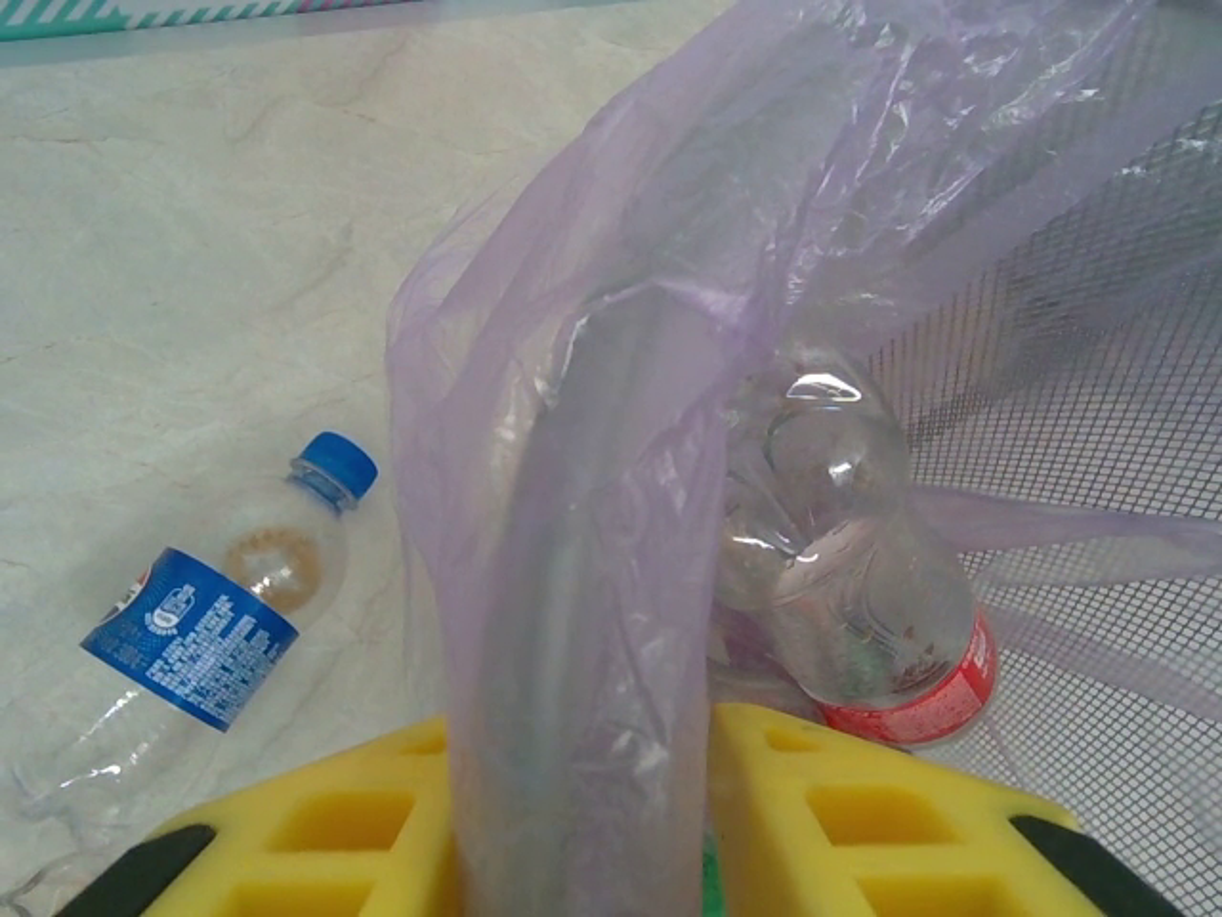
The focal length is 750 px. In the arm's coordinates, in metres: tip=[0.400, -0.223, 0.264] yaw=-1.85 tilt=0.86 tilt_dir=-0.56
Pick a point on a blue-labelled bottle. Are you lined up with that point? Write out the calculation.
Blue-labelled bottle: at (201, 640)
Spot straight below the gripper: (427, 747)
Offset right in the image ≈ -0.081 m
Offset up in the image ≈ 0.034 m
Image right, in the arm's axes = (cos(yaw), sin(yaw)) = (cos(-1.85), sin(-1.85)) = (-0.276, -0.961)
Image up, in the arm's axes = (-sin(yaw), cos(yaw)) = (0.961, -0.276)
Move = offset right * image right + offset up * image up = -0.081 * (-0.276, -0.961) + 0.034 * (0.961, -0.276) = (0.055, 0.068) m
New position = tip + move = (0.400, -0.223) + (0.055, 0.068) = (0.455, -0.155) m
Length of the move = sqrt(0.055^2 + 0.068^2) = 0.087 m
Lined up (within 0.02 m)? 0.087 >= 0.02, so no
